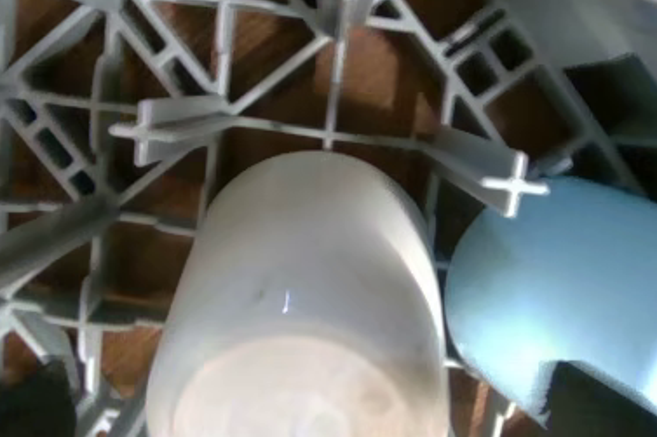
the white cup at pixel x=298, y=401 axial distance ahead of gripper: 0.01m.
